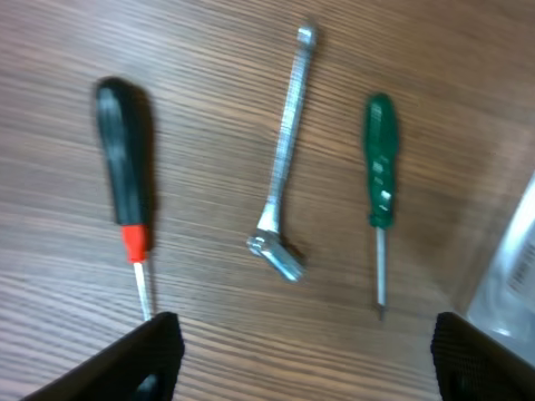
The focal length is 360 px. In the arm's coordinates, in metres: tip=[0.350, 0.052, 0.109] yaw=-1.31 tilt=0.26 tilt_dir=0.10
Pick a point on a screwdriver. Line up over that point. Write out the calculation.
Screwdriver: pixel (380, 117)
Spot straight below the gripper: (300, 215)
Gap right in the image ≈ 0.042 m
Gap up in the image ≈ 0.057 m
Image right, in the arm's axes = (cos(yaw), sin(yaw)) = (cos(-1.31), sin(-1.31)) = (0.258, -0.966)
Image up, in the arm's axes = (-sin(yaw), cos(yaw)) = (0.966, 0.258)
Move = gap right × image right + gap up × image up = 0.042 × (0.258, -0.966) + 0.057 × (0.966, 0.258) = (0.066, -0.026) m
Goal = tip + move = (0.350, 0.052) + (0.066, -0.026) = (0.416, 0.026) m
Length of the move = √(0.066² + (-0.026)²) = 0.071 m
Lined up to begin with (within 0.02 m)? 0.071 ≥ 0.02, so no
